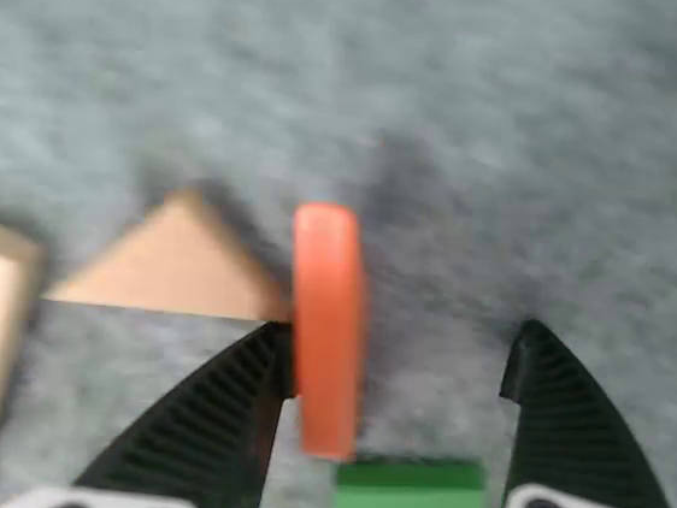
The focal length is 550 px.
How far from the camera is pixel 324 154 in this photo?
0.340ft

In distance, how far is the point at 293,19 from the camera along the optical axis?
0.305 ft

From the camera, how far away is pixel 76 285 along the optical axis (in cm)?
10.7

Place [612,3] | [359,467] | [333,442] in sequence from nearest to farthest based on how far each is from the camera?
1. [612,3]
2. [333,442]
3. [359,467]

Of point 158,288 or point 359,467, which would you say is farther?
point 359,467

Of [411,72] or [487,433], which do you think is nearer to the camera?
[411,72]

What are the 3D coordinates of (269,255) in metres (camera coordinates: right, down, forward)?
(-0.014, 0.000, 0.114)

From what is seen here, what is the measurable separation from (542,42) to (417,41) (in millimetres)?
22

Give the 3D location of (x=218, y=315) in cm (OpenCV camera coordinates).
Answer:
(-2.4, 1.2, 11.0)

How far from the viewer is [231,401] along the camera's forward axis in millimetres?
96

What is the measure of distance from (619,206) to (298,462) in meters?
0.096

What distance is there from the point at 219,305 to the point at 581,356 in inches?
3.13

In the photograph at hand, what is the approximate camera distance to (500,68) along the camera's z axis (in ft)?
0.316

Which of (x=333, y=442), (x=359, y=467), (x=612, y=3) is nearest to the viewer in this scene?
(x=612, y=3)

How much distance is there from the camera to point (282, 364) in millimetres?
111

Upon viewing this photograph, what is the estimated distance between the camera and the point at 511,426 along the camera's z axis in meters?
0.133

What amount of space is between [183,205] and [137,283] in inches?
0.74

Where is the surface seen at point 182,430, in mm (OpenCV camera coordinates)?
(-25, 28, 89)

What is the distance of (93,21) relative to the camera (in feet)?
0.307

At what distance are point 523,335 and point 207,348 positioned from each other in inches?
2.71

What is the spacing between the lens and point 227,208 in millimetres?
109
